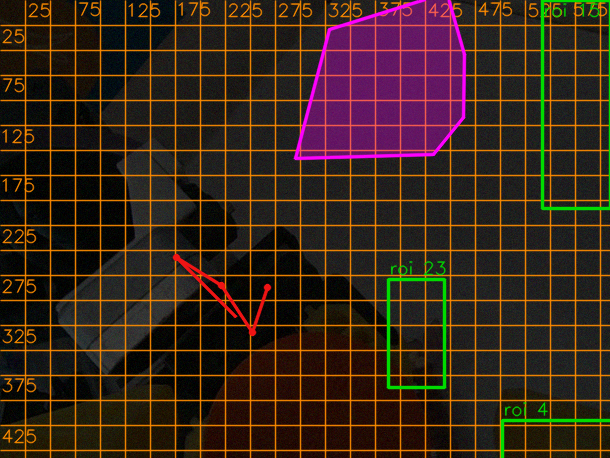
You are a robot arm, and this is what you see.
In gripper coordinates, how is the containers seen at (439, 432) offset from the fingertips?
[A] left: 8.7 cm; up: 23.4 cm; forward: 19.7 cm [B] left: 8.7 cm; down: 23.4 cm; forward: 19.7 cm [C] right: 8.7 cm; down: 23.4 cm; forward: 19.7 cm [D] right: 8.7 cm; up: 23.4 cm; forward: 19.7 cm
[C] right: 8.7 cm; down: 23.4 cm; forward: 19.7 cm

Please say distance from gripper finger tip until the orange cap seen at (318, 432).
0.8 cm

